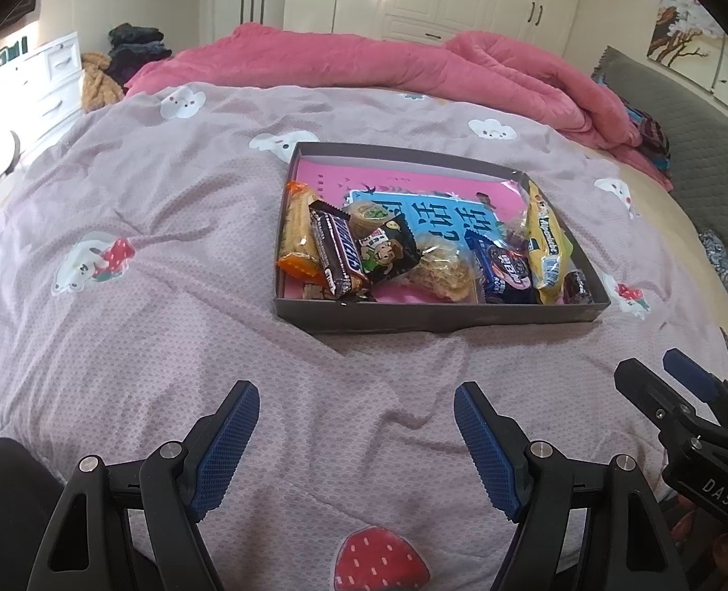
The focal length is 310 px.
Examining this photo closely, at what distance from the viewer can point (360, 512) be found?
0.15 m

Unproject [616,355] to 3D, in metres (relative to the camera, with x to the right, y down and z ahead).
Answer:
(0.245, 0.056, 0.229)

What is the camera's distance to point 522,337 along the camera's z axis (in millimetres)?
235

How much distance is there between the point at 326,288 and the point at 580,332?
0.774 feet

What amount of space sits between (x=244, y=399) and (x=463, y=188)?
1.151ft

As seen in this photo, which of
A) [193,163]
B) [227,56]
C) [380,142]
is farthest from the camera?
[227,56]

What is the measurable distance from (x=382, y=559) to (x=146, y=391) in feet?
0.58

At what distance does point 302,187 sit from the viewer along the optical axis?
0.25 meters

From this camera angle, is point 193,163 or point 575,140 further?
point 575,140

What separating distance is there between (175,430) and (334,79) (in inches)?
28.42

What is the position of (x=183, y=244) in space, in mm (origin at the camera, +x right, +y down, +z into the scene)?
(-165, -47, 251)

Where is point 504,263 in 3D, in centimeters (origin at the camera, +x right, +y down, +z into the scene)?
(12.0, -2.8, 24.9)

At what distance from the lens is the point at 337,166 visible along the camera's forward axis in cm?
34.3

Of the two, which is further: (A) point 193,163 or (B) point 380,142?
(B) point 380,142

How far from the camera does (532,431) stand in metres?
0.18

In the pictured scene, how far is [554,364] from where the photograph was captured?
223mm

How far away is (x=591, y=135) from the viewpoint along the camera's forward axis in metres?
0.80

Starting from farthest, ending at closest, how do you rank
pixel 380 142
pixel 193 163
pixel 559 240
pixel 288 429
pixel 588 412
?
pixel 380 142 → pixel 193 163 → pixel 559 240 → pixel 588 412 → pixel 288 429

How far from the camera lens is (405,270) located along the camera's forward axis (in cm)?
23.0

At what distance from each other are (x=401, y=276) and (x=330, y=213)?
7.1cm

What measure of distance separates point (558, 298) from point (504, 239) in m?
0.08

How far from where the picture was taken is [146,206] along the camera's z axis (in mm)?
261

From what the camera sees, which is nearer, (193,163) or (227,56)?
(193,163)
